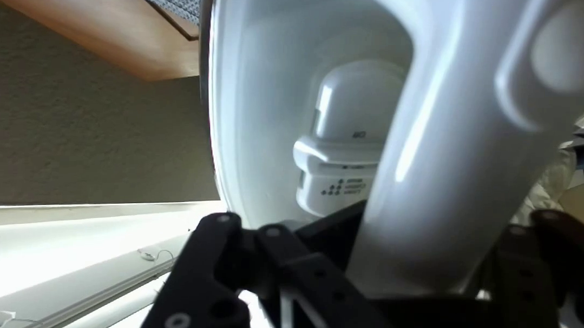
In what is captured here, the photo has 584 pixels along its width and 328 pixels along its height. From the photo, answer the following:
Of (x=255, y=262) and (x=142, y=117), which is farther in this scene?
(x=142, y=117)

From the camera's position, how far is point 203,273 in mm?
102

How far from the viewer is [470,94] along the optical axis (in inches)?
3.38

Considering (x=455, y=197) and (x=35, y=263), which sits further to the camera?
(x=35, y=263)

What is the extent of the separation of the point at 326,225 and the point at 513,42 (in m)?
0.075

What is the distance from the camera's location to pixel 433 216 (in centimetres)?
10.5

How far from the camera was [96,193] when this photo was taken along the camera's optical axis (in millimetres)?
439

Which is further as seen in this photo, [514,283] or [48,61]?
[48,61]

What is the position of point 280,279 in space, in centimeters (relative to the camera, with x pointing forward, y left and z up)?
(10.3, 0.3, -3.0)

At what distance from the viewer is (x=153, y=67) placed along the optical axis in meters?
0.367

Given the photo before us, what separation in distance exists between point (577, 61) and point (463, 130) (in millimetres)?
25

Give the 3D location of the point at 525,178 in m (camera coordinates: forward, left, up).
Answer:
(0.097, -0.058, -0.003)

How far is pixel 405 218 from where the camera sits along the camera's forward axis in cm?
10.9

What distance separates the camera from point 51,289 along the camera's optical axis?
0.419 metres

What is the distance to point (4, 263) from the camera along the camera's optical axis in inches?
16.11

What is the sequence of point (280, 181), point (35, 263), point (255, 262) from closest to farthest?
point (255, 262), point (280, 181), point (35, 263)

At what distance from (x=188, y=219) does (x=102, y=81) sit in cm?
42.3

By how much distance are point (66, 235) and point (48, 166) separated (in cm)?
17.1

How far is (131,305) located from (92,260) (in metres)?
0.077

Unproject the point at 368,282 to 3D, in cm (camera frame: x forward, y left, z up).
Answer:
(12.7, -2.4, -3.8)

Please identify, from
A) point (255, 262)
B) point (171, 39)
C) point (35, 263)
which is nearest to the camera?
point (255, 262)

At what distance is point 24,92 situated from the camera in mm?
306

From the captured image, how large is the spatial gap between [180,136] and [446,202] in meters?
0.501
